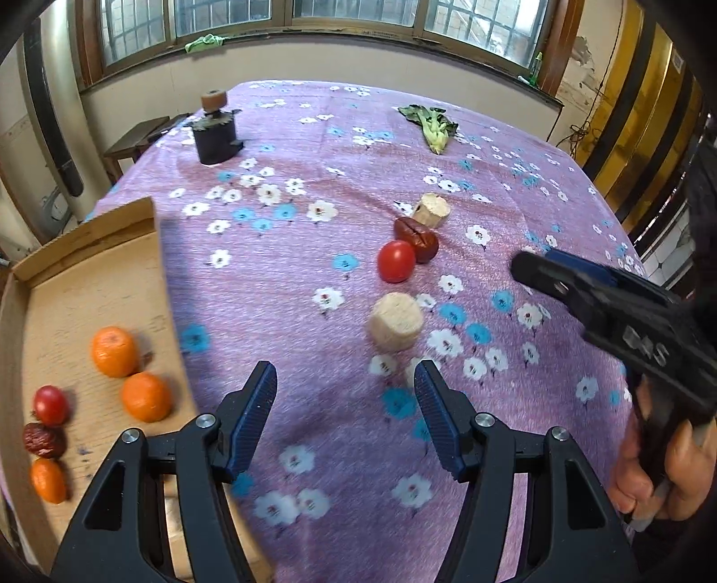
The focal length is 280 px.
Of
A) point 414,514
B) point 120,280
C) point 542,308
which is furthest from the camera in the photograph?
point 542,308

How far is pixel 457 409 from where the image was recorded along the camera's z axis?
80 millimetres

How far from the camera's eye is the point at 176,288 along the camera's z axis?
0.637 ft

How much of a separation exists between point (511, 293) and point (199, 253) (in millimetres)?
279

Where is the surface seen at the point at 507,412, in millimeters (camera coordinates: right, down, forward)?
(118, 85, 162)

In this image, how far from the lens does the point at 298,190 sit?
25.3cm

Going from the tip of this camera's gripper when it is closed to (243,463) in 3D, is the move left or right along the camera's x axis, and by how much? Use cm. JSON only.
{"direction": "left", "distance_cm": 3.1}

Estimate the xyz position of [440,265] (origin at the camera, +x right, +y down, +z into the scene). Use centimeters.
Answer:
(8.2, -2.5, 22.9)

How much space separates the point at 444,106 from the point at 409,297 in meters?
0.563

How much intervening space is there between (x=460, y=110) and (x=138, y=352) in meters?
0.705

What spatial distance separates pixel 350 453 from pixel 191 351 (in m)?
0.125

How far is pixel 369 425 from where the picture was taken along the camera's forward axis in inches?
6.11

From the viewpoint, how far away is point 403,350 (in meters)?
0.183

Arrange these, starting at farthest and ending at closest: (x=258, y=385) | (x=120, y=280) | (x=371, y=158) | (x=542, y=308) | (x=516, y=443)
(x=371, y=158) > (x=542, y=308) > (x=120, y=280) > (x=258, y=385) > (x=516, y=443)

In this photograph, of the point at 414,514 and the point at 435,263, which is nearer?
the point at 414,514

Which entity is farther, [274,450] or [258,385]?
[274,450]

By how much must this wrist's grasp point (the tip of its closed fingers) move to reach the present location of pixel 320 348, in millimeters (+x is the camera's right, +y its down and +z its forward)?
(-16, 1, 50)

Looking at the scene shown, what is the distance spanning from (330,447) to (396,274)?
0.421 feet

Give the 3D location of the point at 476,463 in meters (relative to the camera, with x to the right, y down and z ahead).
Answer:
(0.036, 0.047, 0.060)

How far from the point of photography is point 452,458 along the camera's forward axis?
66 millimetres

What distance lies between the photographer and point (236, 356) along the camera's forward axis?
0.171m

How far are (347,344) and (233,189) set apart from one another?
204 mm

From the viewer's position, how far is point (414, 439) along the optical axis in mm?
152

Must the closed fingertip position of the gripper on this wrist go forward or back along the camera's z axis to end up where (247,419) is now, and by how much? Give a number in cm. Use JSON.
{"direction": "back", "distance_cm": 5.1}

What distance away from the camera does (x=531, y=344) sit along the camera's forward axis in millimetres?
194

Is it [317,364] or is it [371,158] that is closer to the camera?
[317,364]

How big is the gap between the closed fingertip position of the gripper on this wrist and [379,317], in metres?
0.048
